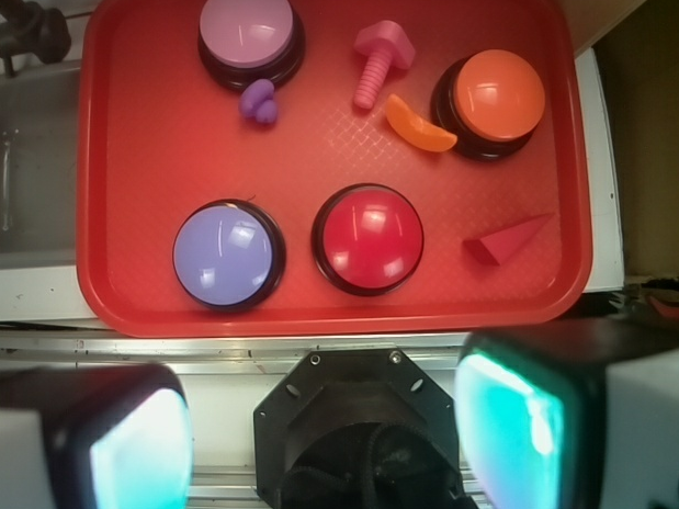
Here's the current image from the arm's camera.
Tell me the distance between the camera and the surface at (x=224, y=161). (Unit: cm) 29.2
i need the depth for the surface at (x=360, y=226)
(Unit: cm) 26.5
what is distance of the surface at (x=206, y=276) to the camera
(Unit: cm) 25.8
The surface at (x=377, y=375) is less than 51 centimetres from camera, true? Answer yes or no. Yes
